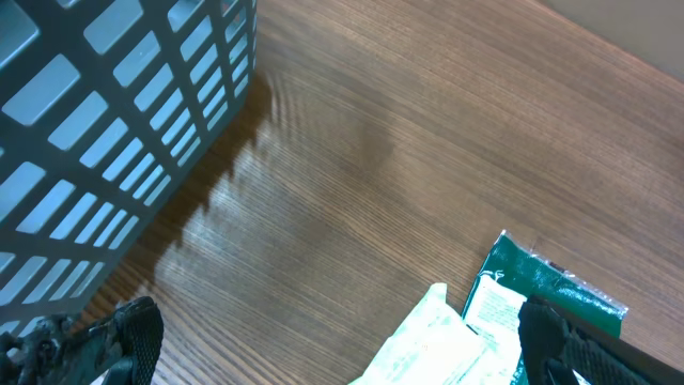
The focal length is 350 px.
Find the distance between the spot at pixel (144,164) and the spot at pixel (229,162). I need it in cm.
~10.9 centimetres
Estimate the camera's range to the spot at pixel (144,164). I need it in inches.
~8.2 inches
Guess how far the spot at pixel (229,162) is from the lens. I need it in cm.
~31.7 centimetres
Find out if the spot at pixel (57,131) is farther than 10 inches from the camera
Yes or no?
no
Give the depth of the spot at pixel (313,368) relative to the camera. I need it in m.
~0.274 metres
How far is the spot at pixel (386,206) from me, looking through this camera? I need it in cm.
~32.2 centimetres
